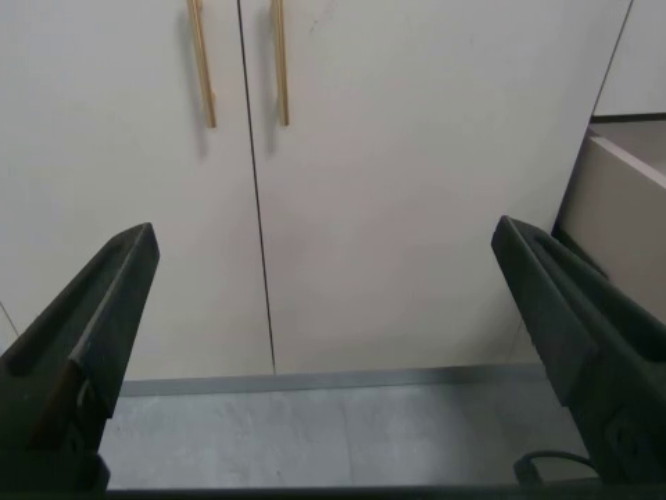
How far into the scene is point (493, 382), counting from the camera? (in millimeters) 905 millimeters
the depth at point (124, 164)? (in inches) 20.8 inches
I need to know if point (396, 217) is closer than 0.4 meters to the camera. no
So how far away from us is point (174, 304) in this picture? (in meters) 0.666 meters
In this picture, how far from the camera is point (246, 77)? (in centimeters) 48.6 centimeters
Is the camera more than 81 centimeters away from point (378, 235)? no
